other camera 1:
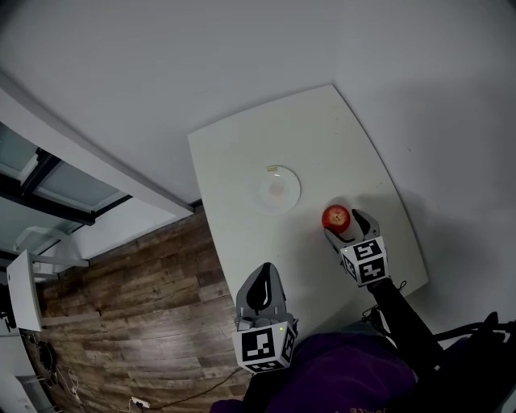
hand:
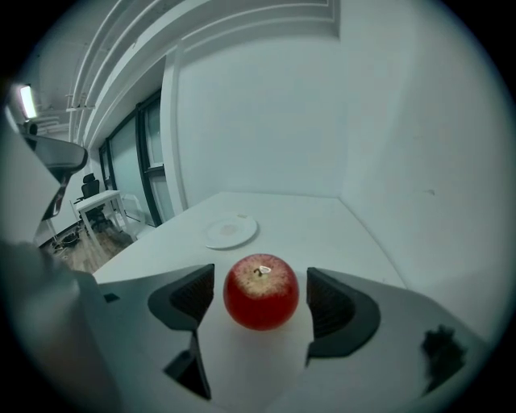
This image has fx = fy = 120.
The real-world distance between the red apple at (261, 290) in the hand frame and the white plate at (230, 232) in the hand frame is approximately 24.2 cm.
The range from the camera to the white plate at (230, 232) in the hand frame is 29.2 cm.
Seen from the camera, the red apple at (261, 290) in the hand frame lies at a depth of 6.2 cm.
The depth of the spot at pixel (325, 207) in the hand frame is 42.0 cm.
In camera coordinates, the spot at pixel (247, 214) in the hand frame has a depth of 38.4 cm.
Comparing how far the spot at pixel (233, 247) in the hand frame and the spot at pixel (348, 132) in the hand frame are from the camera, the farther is the spot at pixel (348, 132) in the hand frame.
